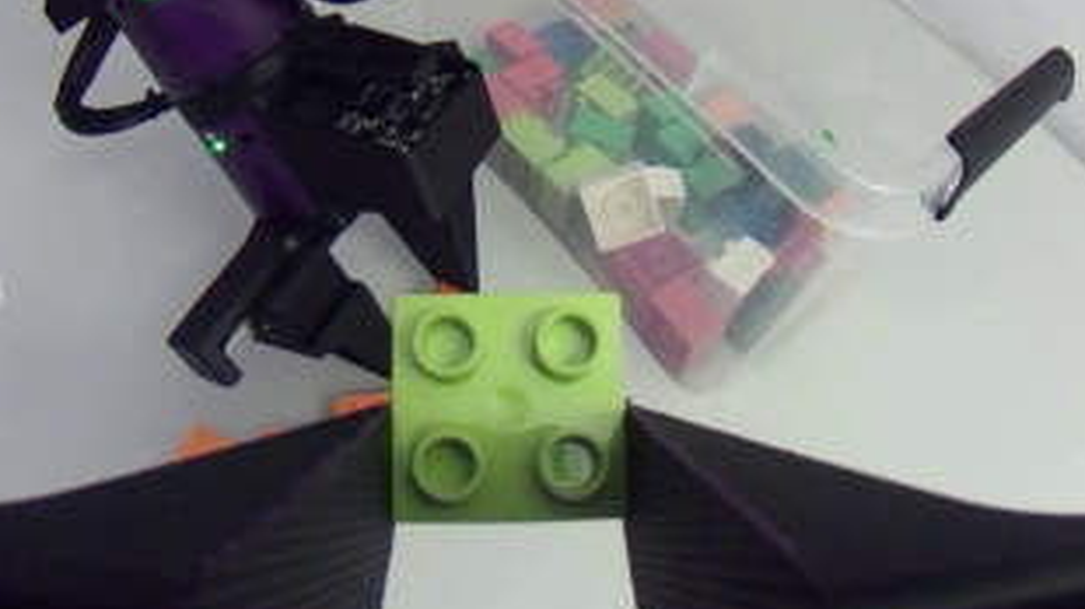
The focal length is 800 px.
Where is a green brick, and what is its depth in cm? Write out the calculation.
Position in the image: (502, 358)
Endpoints: (393, 407), (624, 407)
Apparent span = 624 - 393 = 231 px
True span ~ 2.9 cm
Distance = focal length * true span / apparent span = 800 * 2.9 / 231 = 10.0 cm
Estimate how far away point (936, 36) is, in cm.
32.6
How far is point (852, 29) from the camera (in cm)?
36.3
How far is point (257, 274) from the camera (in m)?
0.25
